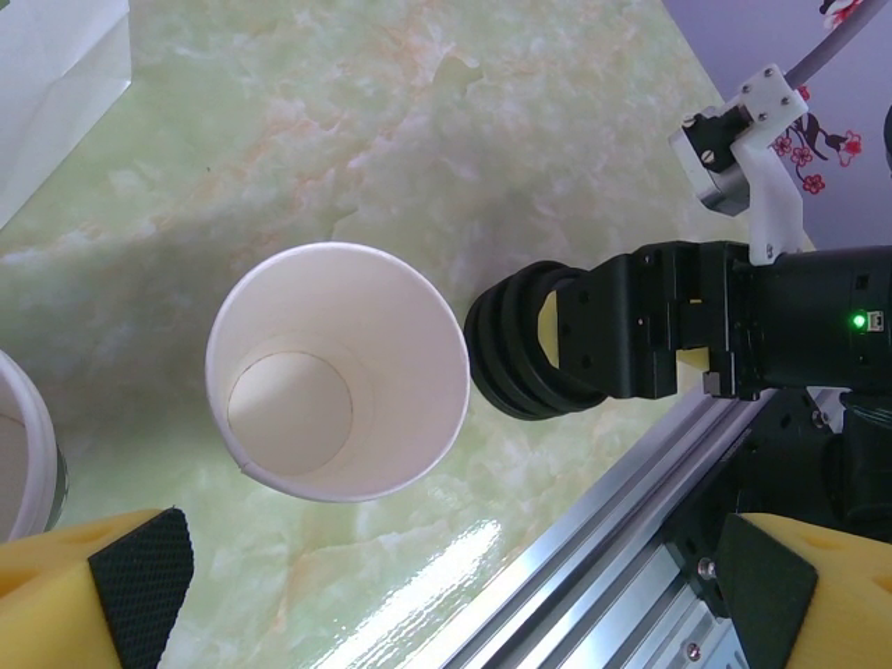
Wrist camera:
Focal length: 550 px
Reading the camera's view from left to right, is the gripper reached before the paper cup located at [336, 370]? no
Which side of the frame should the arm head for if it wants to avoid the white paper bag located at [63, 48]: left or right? right
